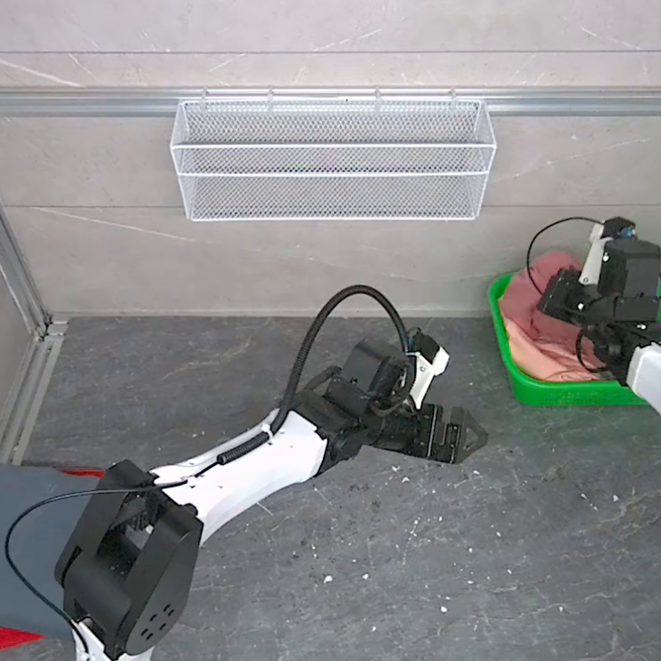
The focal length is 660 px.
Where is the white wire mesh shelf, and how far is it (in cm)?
(287, 169), 95.5 cm
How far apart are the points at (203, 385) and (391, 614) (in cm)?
49.7
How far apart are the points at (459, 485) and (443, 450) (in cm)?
26.2
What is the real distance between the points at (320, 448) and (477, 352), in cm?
63.3
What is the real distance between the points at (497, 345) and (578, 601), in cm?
40.0
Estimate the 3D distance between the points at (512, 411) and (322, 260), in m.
0.421
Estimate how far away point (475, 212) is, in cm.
96.4
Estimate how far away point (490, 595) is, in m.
0.898
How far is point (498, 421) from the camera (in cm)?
108.9
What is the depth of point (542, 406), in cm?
109.9
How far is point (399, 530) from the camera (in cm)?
96.2
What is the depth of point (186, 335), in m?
1.202
